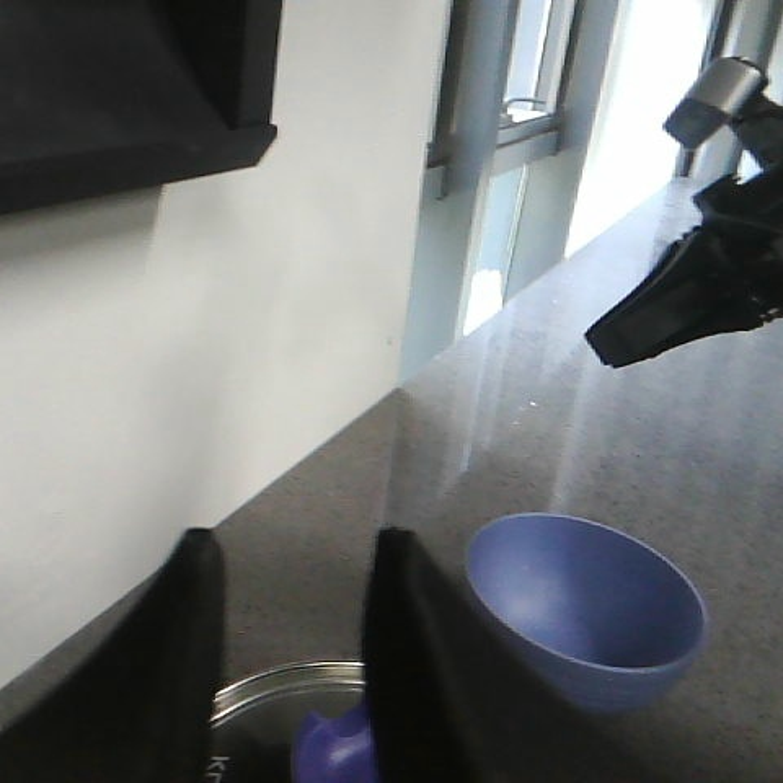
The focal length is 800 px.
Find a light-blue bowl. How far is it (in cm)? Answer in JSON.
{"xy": [584, 602], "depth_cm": 57.6}
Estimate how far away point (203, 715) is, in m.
0.09
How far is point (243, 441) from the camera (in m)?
0.63
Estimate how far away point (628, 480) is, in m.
0.76
